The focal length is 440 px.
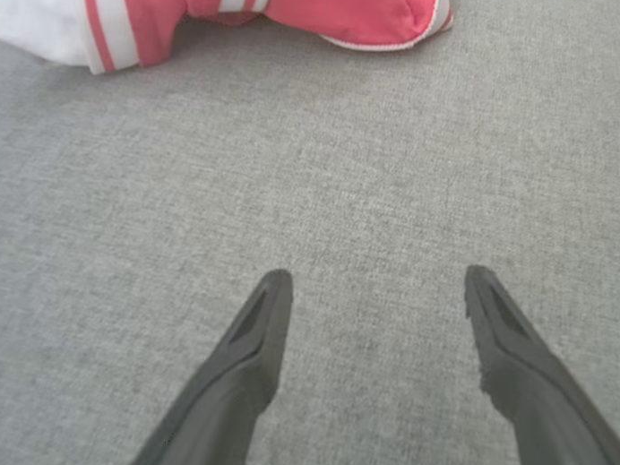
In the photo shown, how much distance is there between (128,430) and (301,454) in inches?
1.67

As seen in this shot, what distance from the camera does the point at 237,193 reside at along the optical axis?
0.145m

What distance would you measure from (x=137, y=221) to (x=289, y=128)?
0.059 meters

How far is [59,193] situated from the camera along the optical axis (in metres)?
0.149

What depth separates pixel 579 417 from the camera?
5.9cm

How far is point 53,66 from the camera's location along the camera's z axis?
18.6cm

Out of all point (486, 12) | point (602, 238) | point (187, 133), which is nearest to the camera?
point (602, 238)

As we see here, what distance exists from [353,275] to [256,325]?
47 mm

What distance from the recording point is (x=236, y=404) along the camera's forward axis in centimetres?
7.6

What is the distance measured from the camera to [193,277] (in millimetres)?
131

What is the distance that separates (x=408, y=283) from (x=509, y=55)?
0.124m

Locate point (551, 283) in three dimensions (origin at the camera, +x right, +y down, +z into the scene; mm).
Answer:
(73, 15, 123)

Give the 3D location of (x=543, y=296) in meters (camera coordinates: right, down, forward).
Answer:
(0.069, 0.019, 0.122)

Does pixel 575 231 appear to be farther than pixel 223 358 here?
Yes

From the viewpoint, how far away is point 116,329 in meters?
0.125

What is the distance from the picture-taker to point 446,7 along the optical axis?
18.7 centimetres

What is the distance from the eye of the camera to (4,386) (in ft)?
0.391

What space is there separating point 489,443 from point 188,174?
0.121 metres

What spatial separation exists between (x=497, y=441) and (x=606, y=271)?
0.064m

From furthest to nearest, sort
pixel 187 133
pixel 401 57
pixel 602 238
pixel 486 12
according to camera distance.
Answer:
1. pixel 486 12
2. pixel 401 57
3. pixel 187 133
4. pixel 602 238

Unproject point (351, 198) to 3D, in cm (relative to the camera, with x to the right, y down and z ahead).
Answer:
(1.4, -1.1, 14.2)

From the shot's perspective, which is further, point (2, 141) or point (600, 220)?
point (2, 141)

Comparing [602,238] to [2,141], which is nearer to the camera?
[602,238]
